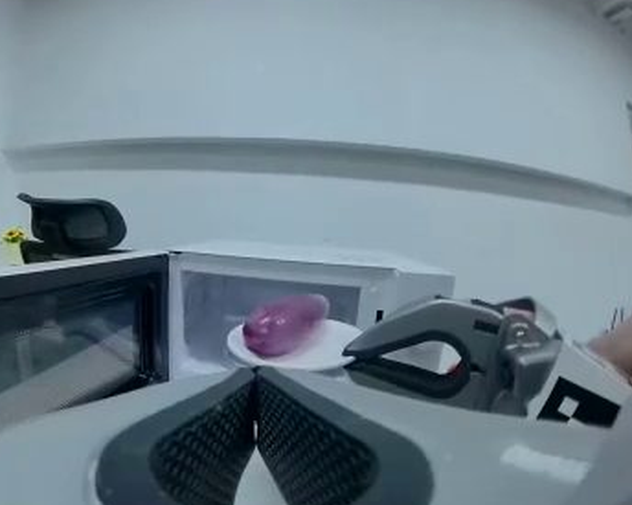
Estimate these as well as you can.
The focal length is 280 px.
<question>How far away from the viewer does the spot at pixel 67,375 sit? Answer in cm. Just the number.</question>
<answer>23</answer>
<question>So how far away from us is the eggplant at 282,320 in this picture? Answer in cm. Just the number.</question>
<answer>22</answer>
<question>How far is the black chair at 74,219 from the eggplant at 282,320? Answer in cm. Just the number.</question>
<answer>71</answer>
<question>Compared with the black chair at 74,219, is the plate at 320,357 farther from the camera? Yes or no?</question>
<answer>no</answer>
<question>please estimate depth for the spot at pixel 221,191
Answer in cm. Just the number.</question>
<answer>146</answer>
<question>whats closer to the camera the spot at pixel 502,182 or the spot at pixel 177,105</question>
<answer>spot at pixel 177,105</answer>
